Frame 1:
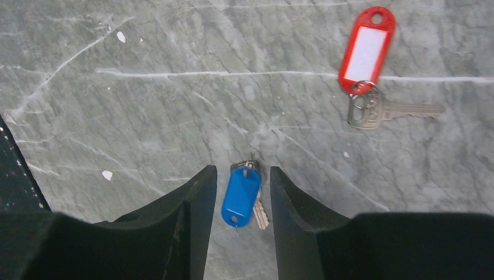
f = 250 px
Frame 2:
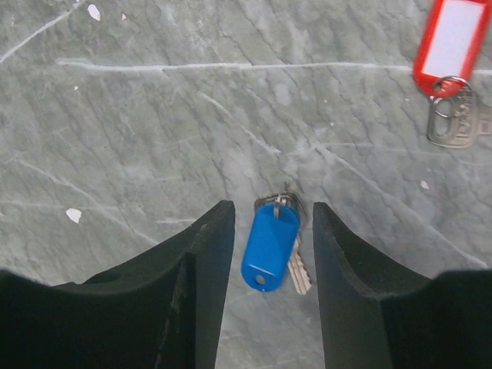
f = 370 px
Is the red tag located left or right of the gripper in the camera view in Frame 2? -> Right.
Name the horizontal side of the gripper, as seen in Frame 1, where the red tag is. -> Right.
